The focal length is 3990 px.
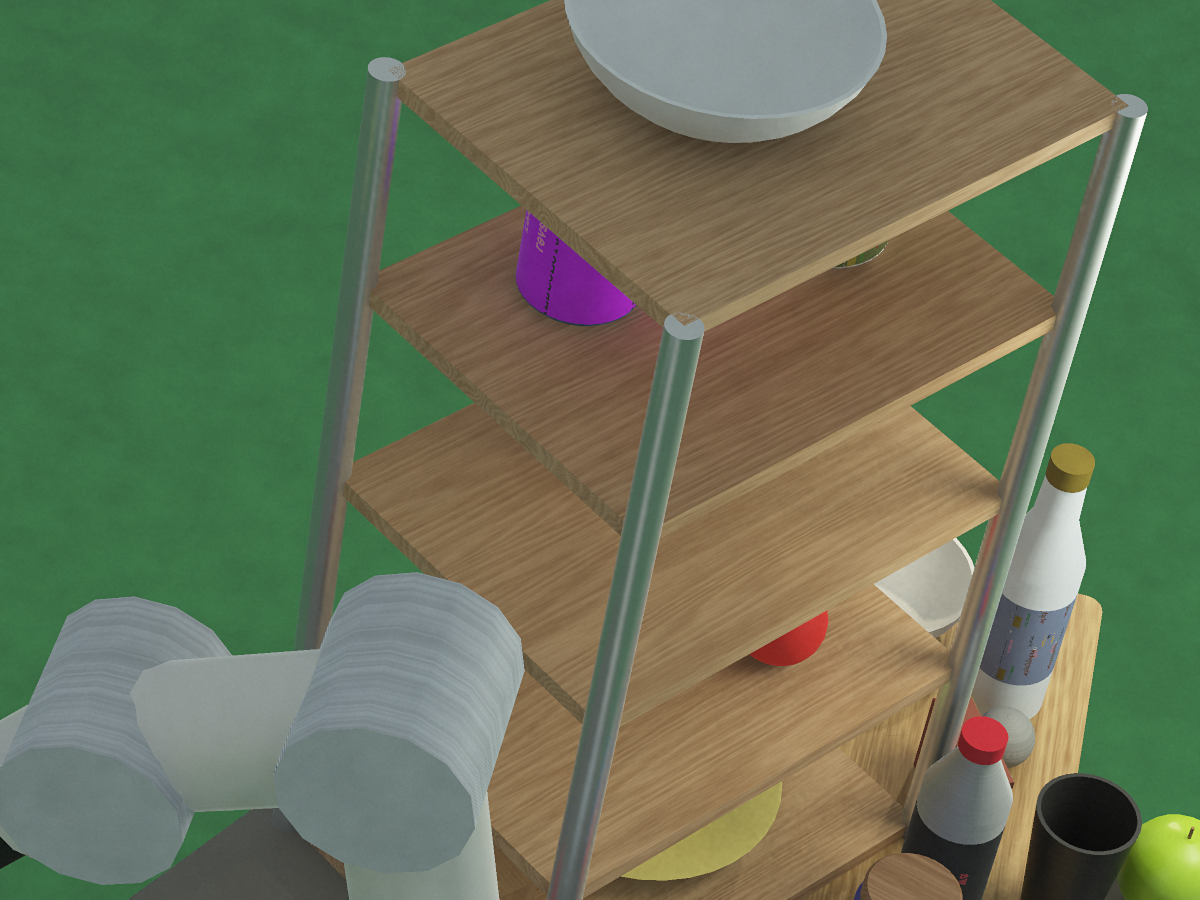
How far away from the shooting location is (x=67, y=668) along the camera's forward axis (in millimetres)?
2064

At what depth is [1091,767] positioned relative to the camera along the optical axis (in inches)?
150.33

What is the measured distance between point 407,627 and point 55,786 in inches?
8.25

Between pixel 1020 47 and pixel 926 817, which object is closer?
pixel 1020 47

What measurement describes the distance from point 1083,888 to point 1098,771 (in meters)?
1.218

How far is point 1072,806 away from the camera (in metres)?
2.643

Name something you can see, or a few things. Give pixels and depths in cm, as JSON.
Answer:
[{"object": "bowl", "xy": [731, 60], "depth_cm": 224.5}]

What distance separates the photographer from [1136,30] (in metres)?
4.683

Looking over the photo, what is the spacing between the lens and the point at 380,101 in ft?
7.232

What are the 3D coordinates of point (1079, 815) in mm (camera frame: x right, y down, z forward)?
(319, 243, 2648)

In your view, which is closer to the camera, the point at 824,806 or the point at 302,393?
the point at 824,806

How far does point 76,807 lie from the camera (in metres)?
2.044

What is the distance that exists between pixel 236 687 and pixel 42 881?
5.188 ft

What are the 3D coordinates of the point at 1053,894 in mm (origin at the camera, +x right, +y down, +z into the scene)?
(298, 292, 2620)

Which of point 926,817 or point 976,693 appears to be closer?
point 926,817

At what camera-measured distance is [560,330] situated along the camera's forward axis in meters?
2.302

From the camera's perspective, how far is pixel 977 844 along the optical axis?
256.3 cm

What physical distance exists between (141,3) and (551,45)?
2.287 metres
